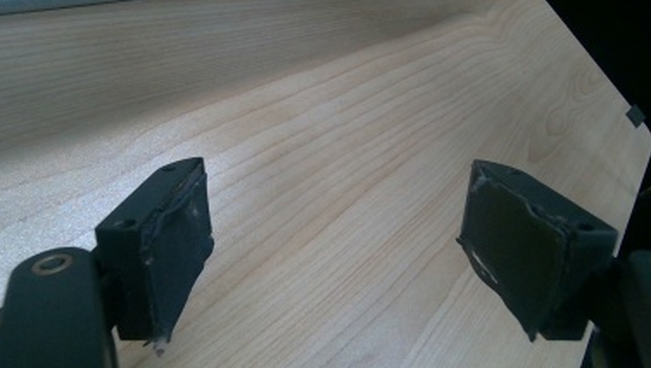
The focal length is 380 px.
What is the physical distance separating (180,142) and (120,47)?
0.05 meters

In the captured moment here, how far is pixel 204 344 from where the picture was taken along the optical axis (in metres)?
0.13

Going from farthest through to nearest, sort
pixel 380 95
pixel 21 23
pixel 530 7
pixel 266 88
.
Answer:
1. pixel 530 7
2. pixel 380 95
3. pixel 266 88
4. pixel 21 23

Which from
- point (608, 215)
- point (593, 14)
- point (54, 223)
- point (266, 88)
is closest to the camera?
point (54, 223)

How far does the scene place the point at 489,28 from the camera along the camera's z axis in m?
0.36

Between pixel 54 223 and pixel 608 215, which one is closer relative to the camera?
pixel 54 223

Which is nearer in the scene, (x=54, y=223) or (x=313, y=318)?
(x=54, y=223)

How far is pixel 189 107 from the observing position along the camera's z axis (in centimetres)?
16.3

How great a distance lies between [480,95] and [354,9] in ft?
0.39

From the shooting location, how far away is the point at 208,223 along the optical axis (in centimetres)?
10.6

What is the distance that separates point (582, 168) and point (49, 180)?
0.38 meters

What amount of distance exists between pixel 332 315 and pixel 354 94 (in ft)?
0.42

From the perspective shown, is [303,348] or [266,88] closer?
[303,348]

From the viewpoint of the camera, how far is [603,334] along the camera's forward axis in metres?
0.07

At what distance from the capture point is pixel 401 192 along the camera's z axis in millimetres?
206

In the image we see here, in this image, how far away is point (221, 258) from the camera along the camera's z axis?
14.3 centimetres

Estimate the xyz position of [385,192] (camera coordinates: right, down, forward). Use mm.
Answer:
(32, 5, 200)

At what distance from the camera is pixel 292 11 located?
0.739 feet

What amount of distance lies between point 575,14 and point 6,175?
64.3 centimetres

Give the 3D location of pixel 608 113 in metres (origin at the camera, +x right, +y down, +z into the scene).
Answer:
(0.315, -0.079, 0.425)

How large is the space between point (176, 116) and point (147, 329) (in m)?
0.11

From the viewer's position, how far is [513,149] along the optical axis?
0.29 m

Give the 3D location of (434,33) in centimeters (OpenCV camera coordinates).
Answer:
(8.6, -11.9, 30.1)
